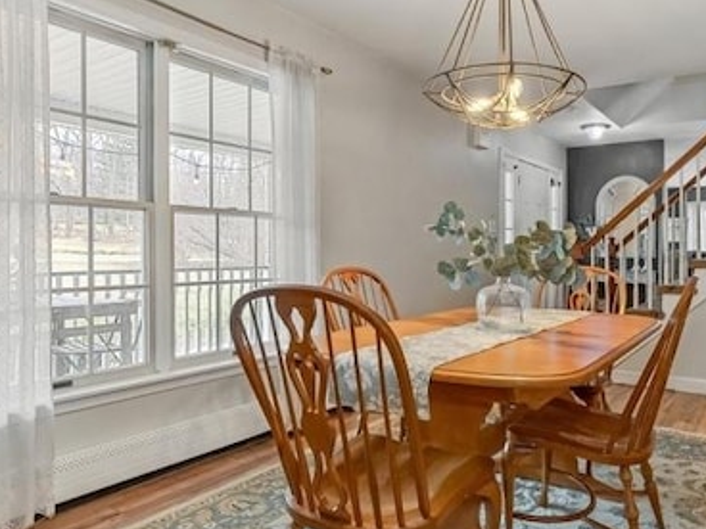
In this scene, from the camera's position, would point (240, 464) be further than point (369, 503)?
Yes

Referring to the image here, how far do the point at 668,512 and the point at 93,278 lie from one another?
2629mm

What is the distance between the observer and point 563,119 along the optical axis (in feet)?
19.3

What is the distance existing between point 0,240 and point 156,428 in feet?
3.70

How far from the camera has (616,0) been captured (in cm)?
297

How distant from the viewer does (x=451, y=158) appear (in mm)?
4924

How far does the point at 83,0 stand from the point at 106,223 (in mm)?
932

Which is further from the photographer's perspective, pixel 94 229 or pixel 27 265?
pixel 94 229

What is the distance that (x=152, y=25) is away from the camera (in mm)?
2818

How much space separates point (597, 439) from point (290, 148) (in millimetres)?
2302

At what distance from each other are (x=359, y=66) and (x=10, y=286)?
100.0 inches

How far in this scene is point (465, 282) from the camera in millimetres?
2023

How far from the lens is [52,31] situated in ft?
8.57

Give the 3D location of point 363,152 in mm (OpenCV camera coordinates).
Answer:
(98, -779, 3996)

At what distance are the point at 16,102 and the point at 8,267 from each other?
596 mm

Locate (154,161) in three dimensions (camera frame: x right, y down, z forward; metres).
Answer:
(-0.91, -0.49, 2.92)

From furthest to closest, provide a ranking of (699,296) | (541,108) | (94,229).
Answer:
(699,296)
(94,229)
(541,108)

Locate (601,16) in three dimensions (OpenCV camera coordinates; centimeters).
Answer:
(148, -148, 319)

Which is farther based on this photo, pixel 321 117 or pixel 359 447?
pixel 321 117

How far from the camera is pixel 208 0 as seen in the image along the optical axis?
305cm

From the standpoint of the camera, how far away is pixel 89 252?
274 cm

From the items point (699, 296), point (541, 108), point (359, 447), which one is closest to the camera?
point (359, 447)

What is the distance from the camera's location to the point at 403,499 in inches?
54.6
